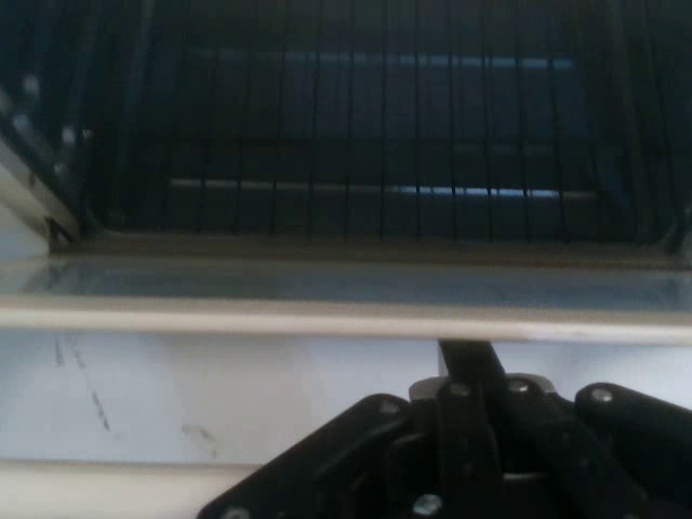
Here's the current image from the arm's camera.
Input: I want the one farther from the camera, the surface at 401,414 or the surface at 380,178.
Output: The surface at 380,178
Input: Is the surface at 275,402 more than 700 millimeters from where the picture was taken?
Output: Nope
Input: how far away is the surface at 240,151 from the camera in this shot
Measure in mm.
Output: Approx. 465 millimeters
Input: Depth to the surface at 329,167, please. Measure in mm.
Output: Approx. 464 millimeters
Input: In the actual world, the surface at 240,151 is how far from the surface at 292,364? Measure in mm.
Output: Approx. 155 millimeters
